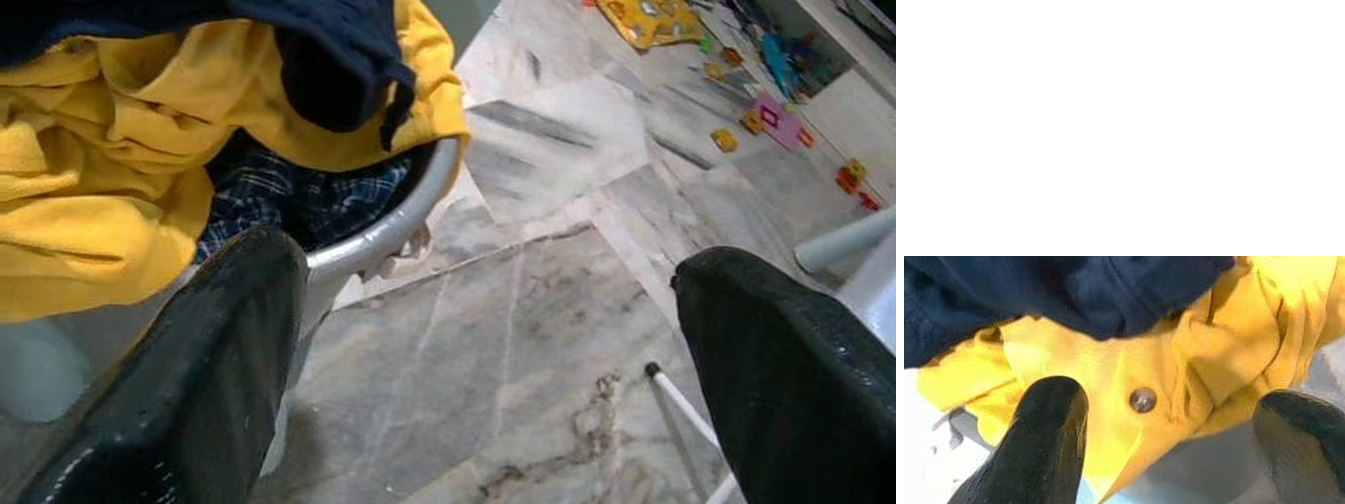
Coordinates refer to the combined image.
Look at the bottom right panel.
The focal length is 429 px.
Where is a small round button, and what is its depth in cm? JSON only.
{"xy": [1142, 400], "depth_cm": 20.2}
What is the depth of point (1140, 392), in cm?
20.2
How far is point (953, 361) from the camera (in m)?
0.214
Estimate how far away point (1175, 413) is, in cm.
20.3
